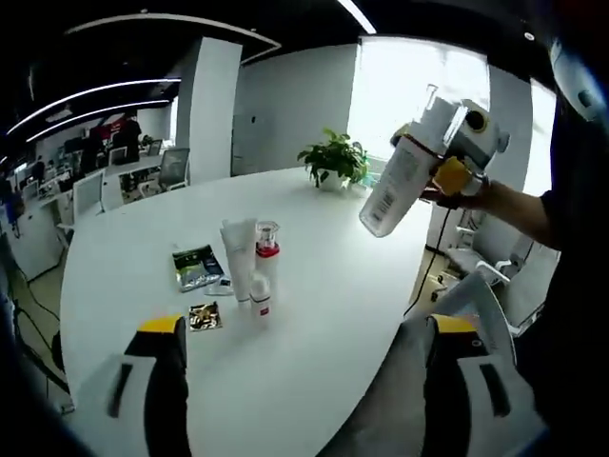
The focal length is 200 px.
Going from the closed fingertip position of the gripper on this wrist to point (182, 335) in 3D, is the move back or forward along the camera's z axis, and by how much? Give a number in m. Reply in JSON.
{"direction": "back", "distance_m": 0.038}

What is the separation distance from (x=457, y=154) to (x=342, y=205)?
78.6 centimetres

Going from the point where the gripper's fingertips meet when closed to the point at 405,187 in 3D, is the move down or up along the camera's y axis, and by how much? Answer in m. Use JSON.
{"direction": "up", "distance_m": 0.078}

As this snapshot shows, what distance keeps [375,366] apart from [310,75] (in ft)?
10.595

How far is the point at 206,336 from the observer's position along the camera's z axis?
280mm

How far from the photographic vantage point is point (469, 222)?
5.102 ft

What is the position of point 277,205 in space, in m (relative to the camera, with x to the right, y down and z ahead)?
(-0.132, -0.100, 0.856)

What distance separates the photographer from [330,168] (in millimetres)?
1049

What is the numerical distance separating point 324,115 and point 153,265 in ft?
8.873

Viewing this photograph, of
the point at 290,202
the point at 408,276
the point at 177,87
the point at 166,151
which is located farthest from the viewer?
the point at 177,87

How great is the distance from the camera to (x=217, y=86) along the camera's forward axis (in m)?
2.126

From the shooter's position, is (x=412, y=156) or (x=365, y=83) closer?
(x=412, y=156)

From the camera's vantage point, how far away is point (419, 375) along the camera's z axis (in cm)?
22.8

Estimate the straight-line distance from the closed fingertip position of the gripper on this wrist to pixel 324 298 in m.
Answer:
0.304

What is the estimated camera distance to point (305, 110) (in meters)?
2.575

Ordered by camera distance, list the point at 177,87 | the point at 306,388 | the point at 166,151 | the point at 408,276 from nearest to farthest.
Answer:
the point at 306,388 → the point at 408,276 → the point at 166,151 → the point at 177,87

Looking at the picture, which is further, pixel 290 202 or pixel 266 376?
pixel 290 202

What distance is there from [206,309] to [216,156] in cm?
290.0

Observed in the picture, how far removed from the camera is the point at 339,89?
2213mm

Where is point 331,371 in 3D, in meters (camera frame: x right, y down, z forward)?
(0.037, 0.227, 0.258)

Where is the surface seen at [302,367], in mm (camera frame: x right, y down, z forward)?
(-9, 220, 261)

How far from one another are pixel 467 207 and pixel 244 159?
152.65 inches

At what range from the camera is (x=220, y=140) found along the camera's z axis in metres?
2.608

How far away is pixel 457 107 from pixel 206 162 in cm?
310.1

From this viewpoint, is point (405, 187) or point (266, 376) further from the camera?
point (266, 376)

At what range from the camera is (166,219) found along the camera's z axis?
0.626m

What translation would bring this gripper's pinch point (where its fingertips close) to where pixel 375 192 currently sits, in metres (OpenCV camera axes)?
(0.052, -0.076, 0.016)
